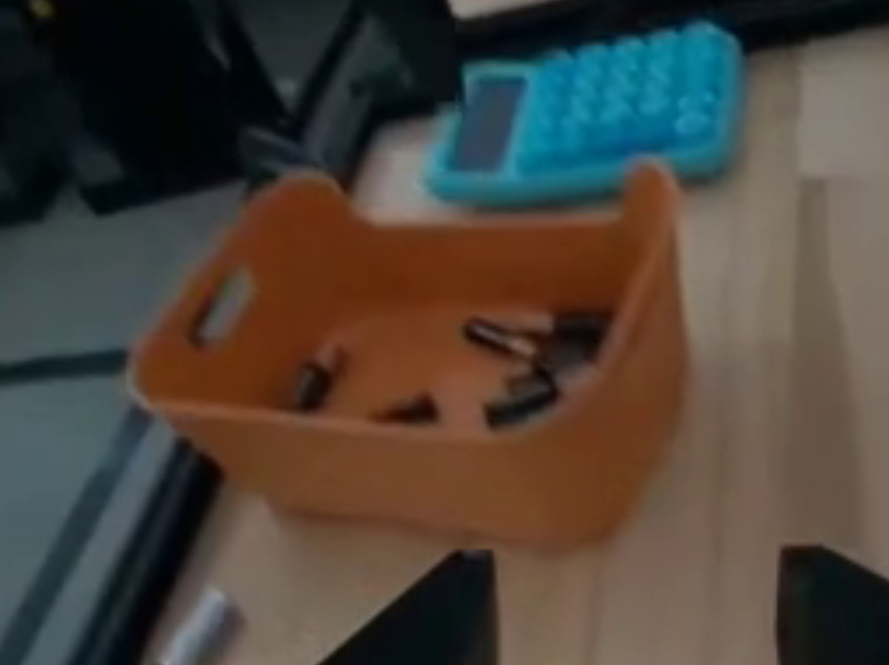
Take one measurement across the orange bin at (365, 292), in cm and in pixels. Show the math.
Real size: about 21.5 cm
Opposite edges: (130, 372), (683, 350)
Size in the image = sqrt((683 - 130)^2 + (372 - 350)^2) = 553 px
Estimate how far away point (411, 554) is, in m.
0.436
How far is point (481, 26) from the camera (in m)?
0.687
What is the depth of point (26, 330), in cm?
231.1
